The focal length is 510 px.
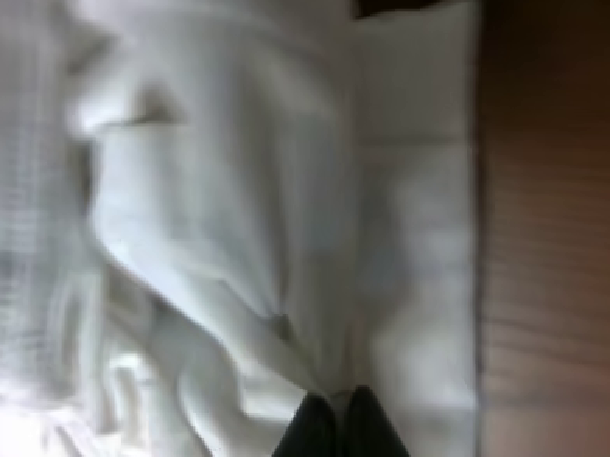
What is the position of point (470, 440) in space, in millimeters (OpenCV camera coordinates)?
(62, 80, 183)

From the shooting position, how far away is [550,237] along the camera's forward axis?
15.7cm

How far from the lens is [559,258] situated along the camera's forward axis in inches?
6.23

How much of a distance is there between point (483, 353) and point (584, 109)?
0.088 metres

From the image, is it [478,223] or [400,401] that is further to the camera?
[400,401]

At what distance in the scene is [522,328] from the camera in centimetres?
16.8

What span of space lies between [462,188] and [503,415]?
3.45 inches

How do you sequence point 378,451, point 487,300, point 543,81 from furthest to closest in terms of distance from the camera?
1. point 487,300
2. point 543,81
3. point 378,451

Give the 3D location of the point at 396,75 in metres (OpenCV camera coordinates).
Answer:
(0.028, -0.047, 0.155)

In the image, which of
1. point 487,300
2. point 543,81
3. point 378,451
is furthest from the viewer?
point 487,300

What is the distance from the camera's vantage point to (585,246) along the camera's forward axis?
0.155 meters

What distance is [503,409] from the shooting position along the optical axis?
17.9cm

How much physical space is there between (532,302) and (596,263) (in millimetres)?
24

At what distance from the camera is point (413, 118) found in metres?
0.156

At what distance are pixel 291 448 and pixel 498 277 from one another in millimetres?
119

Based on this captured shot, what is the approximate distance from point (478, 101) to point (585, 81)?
0.031m

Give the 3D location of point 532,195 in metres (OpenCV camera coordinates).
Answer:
(0.072, -0.011, 0.155)

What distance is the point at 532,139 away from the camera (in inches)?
5.94

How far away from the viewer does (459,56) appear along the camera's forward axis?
0.493 feet

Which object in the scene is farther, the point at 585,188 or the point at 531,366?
the point at 531,366

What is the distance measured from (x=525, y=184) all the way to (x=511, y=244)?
0.067 ft

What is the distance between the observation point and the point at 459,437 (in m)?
0.183

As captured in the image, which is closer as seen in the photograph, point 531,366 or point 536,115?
point 536,115
